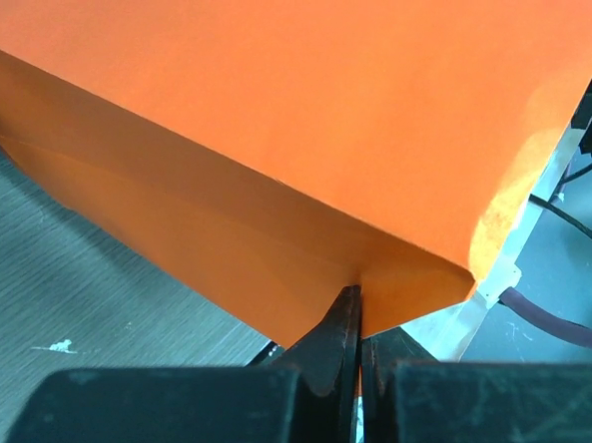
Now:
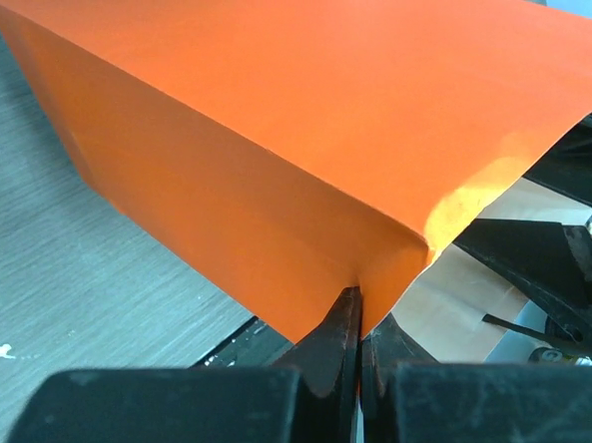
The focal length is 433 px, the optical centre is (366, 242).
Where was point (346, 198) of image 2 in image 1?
moved
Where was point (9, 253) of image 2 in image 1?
[59, 246]
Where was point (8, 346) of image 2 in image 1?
[69, 341]
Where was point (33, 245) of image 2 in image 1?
[81, 236]
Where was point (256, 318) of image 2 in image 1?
hidden
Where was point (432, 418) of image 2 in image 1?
on the gripper
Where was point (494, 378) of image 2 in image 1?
on the gripper
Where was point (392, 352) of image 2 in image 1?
on the gripper
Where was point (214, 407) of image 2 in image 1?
on the gripper
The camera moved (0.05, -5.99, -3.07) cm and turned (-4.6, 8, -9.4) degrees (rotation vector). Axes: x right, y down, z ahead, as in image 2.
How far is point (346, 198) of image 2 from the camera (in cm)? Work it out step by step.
Match in image 1: it moved, so can't triangulate
Estimated depth ≈ 10.3 cm
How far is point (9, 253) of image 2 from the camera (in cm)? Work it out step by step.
Match in image 1: (59, 246)
Lens distortion: small
Corrected for the turn = (59, 246) rotated by (4.6, -8, 9.4) degrees = (-38, 147)
Shift in y = 147 − 253 = -106 px
Pixels from centre = 147 − 242 = -95 px
Depth = (focal length × move down − pixels from centre × move ahead) ÷ shift = (433 × (-5.99) − (-95) × (-3.07)) ÷ (-106) = (-2593.67 − 291.65) ÷ (-106) = -2885.32 ÷ (-106) = 27.2 cm
